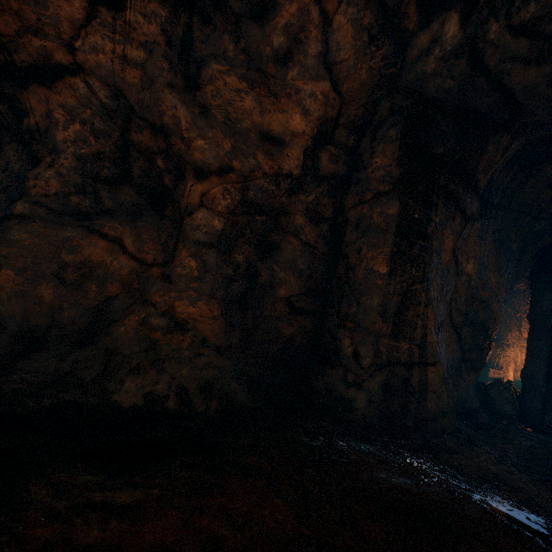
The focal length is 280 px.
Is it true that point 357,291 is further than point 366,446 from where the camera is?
Yes

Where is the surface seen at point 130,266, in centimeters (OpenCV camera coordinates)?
(-186, -13, 352)

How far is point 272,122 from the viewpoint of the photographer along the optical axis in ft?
12.6

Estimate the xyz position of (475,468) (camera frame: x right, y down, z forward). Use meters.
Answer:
(1.90, 1.84, 2.63)

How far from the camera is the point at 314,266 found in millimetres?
4520

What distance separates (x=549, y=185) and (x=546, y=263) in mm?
1775

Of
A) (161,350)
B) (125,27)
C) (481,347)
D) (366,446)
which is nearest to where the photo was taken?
(366,446)

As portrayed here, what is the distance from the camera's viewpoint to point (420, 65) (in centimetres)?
375

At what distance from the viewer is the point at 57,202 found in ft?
11.2

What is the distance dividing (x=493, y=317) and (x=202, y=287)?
5348 millimetres

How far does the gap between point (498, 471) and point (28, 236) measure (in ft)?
17.4

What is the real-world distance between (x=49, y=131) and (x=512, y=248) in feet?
25.6

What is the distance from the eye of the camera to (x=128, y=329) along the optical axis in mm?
2762

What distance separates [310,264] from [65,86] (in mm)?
3853

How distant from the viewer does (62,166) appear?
11.6 feet

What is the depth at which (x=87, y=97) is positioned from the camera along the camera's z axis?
132 inches

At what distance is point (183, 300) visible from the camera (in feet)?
9.96

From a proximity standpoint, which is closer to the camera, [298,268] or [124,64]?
[124,64]

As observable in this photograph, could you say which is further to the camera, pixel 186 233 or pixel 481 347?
pixel 481 347

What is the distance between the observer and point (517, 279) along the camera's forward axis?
5.87m

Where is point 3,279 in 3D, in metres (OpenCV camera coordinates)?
(-2.61, 0.03, 2.64)

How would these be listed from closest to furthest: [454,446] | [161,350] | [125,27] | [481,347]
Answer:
[161,350], [454,446], [125,27], [481,347]

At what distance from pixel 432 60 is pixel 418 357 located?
3.89 m
